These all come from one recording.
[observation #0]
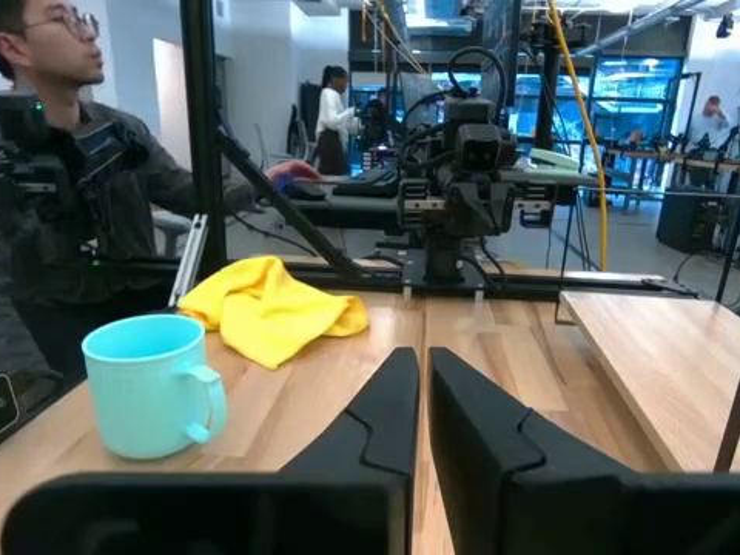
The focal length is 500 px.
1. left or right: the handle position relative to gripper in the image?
left
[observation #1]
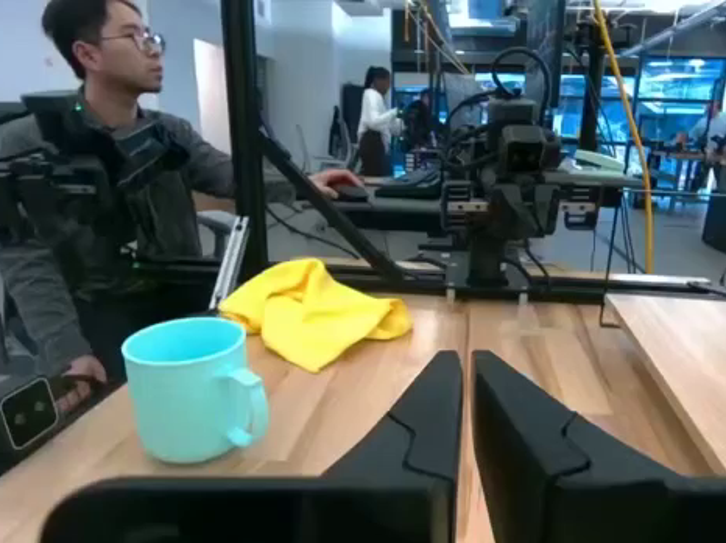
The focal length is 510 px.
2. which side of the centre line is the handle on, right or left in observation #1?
left
